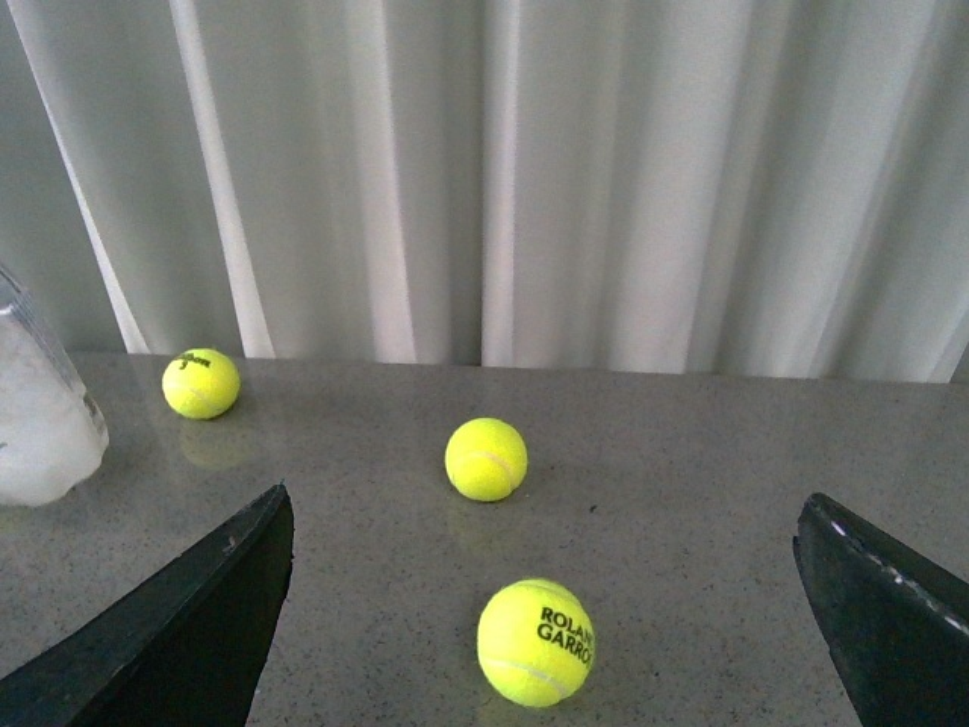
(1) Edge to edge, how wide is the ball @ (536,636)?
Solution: 6.6 centimetres
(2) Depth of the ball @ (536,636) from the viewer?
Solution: 33.1 centimetres
